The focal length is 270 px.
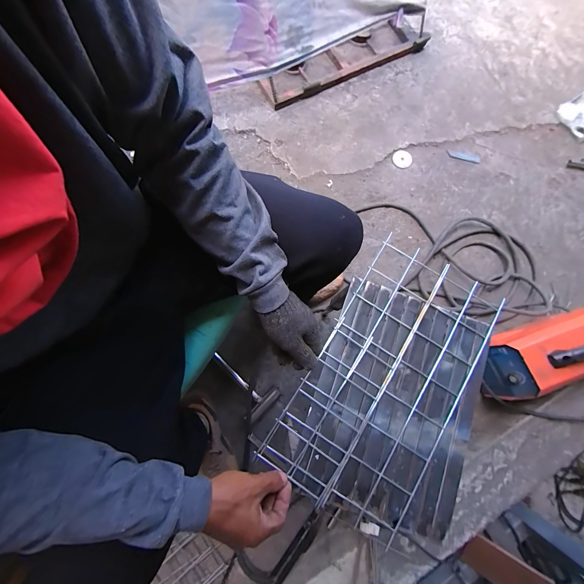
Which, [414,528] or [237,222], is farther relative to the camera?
[414,528]

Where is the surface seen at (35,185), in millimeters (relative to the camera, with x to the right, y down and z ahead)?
(-147, -61, 153)

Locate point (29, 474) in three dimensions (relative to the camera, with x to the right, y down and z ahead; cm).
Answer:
(-23.8, 16.6, 24.4)

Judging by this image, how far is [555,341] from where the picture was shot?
65.0 centimetres

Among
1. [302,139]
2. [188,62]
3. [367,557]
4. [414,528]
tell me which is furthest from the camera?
[302,139]

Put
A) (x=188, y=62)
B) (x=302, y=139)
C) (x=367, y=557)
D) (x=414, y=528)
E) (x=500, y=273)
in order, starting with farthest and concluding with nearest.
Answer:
(x=302, y=139)
(x=500, y=273)
(x=367, y=557)
(x=414, y=528)
(x=188, y=62)

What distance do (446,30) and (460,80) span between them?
0.26 meters

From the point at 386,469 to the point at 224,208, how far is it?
0.44 metres

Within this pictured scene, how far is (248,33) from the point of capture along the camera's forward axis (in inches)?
31.47

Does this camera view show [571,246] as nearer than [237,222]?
No

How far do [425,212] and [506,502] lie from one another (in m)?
0.84

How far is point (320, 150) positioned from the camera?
96.1 centimetres

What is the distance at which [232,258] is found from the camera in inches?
13.26

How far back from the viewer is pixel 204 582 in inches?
27.13

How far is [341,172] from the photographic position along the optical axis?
93.5 cm

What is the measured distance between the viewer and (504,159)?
999 millimetres

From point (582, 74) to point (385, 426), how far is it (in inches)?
62.27

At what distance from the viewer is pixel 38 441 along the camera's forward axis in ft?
0.89

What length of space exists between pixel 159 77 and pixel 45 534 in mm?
411

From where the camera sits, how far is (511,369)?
0.68 meters

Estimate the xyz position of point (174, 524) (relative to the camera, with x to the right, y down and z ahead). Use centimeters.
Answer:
(-11.8, 23.5, 27.0)

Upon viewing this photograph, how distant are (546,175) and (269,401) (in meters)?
1.28
